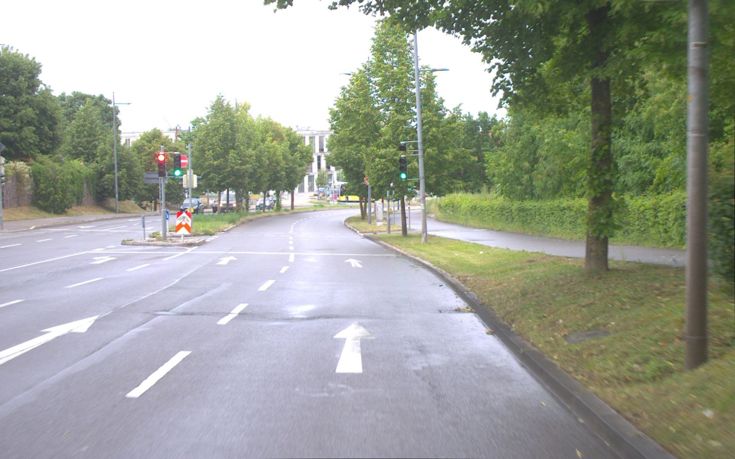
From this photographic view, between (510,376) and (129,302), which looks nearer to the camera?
(510,376)

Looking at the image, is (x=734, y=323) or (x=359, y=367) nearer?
(x=734, y=323)

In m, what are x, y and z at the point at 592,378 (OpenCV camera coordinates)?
(1.88, 1.26, 10.85)

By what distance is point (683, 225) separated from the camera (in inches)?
1232

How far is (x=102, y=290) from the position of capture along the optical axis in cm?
2143

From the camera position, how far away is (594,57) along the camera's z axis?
51.8 ft

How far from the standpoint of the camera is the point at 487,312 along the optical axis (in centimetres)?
1857

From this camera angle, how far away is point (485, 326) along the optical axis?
16445 mm

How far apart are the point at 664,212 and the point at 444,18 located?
16.7 m

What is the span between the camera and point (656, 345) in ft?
37.4

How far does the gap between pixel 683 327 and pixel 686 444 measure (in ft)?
13.5

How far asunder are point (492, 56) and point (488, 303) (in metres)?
3.61

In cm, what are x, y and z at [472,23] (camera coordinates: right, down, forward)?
(150, -280, 1830)

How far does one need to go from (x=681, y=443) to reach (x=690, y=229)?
2344 cm

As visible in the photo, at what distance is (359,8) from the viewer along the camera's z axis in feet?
55.4

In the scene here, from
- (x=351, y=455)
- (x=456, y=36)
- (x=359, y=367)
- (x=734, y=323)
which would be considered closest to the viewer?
(x=351, y=455)

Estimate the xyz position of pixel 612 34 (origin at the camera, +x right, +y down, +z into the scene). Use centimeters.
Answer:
(300, -229, 1590)

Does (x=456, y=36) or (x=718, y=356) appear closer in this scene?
(x=718, y=356)

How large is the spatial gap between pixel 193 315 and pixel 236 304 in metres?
1.70

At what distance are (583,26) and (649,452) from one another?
9.32m

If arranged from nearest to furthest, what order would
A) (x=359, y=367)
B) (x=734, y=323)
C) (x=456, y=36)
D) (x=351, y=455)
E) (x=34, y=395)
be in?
1. (x=351, y=455)
2. (x=34, y=395)
3. (x=734, y=323)
4. (x=359, y=367)
5. (x=456, y=36)

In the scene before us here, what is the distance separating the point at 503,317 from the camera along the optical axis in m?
16.4

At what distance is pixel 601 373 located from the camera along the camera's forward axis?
11.1 metres
